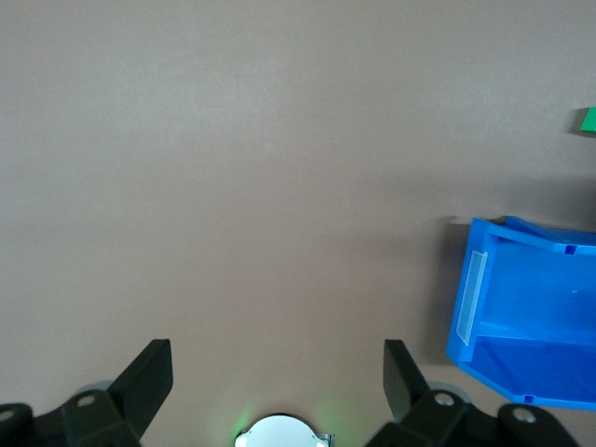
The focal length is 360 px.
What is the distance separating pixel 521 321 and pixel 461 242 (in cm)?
18.9

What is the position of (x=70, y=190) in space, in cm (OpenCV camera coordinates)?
(-40.1, -6.5, 62.4)

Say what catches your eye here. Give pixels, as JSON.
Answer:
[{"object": "green cube", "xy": [588, 119]}]

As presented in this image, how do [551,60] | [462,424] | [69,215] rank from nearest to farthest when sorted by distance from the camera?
[462,424]
[551,60]
[69,215]

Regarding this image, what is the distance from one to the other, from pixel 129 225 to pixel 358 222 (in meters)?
0.40

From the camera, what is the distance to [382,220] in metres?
0.61

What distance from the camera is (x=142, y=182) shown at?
61.3 cm

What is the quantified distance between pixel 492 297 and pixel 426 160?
0.887 feet

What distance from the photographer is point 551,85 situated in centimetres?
54.0

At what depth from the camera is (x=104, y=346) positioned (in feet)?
2.29

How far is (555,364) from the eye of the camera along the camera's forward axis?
58.8 cm

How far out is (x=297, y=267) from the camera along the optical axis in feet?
2.09

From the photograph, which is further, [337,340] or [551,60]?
[337,340]

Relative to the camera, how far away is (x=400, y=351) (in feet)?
0.45

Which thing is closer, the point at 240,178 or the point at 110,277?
the point at 240,178

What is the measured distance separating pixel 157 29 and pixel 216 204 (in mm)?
285

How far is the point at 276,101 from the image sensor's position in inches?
22.39

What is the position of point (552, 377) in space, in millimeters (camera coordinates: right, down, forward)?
(391, 233, 554)
